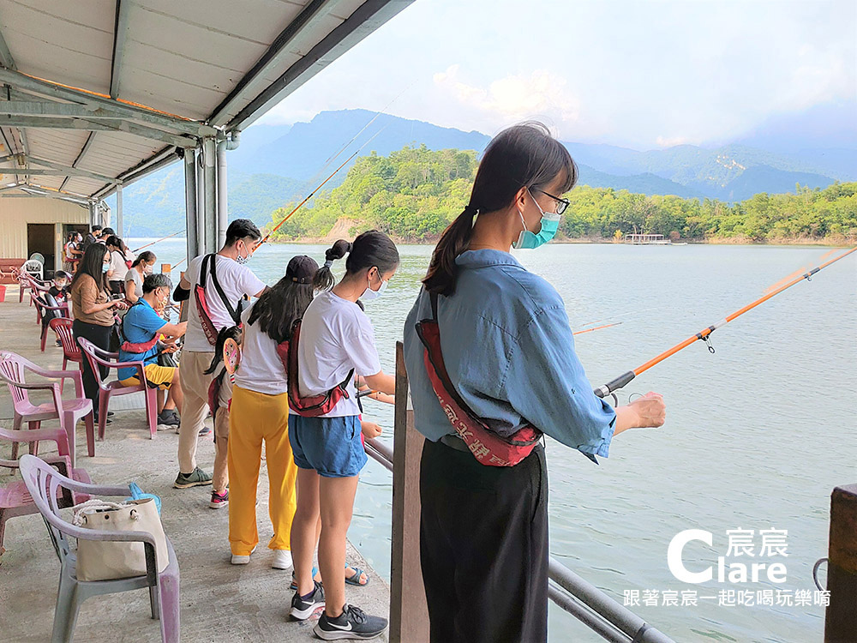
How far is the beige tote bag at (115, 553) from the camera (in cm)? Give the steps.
Edges: (77, 539), (167, 540)
Actual size ≈ 25.1 cm
Size in pixels = √((167 - 77)² + (540 - 539)²) = 90 px
Focal length ≈ 690 px
Depth = focal length × actual size / size in pixels = 690 × 25.1 / 90 = 192.4 cm
